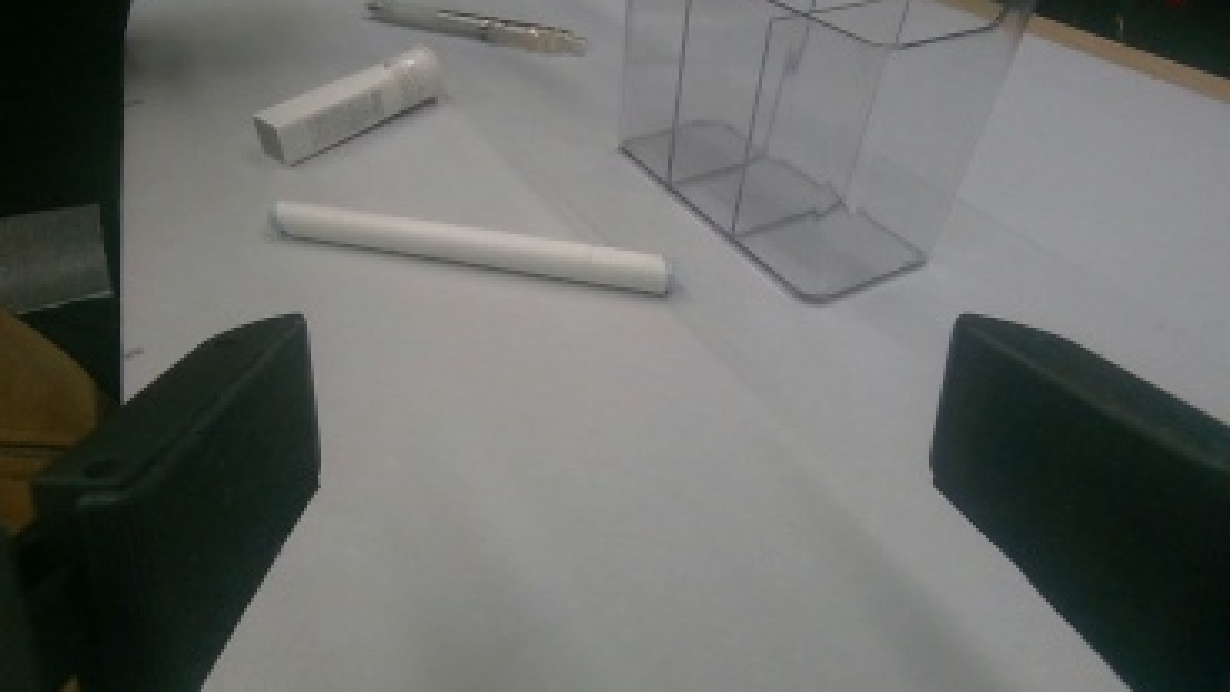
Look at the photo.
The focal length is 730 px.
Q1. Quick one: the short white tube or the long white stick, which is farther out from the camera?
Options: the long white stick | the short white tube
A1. the short white tube

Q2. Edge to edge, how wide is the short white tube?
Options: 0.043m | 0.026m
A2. 0.026m

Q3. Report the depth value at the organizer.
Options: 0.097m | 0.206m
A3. 0.206m

